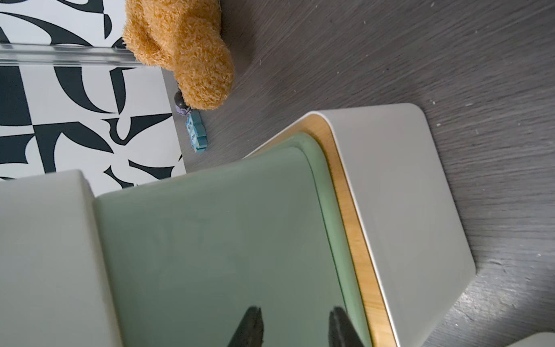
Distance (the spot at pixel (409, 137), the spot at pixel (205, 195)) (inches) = 5.2
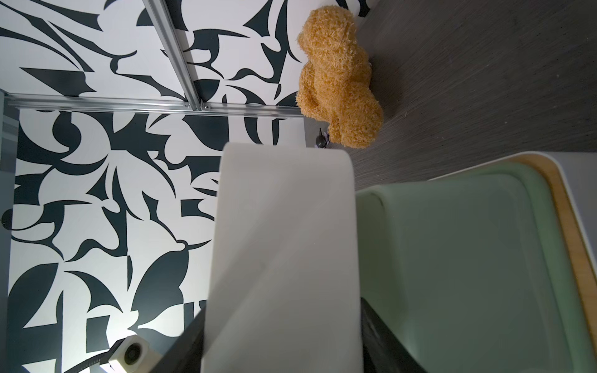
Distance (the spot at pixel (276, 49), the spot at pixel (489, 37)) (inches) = 17.5
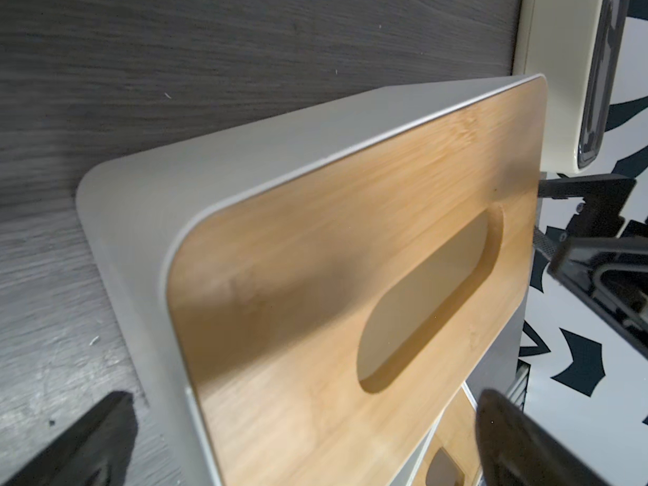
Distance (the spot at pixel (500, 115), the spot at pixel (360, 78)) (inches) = 3.9
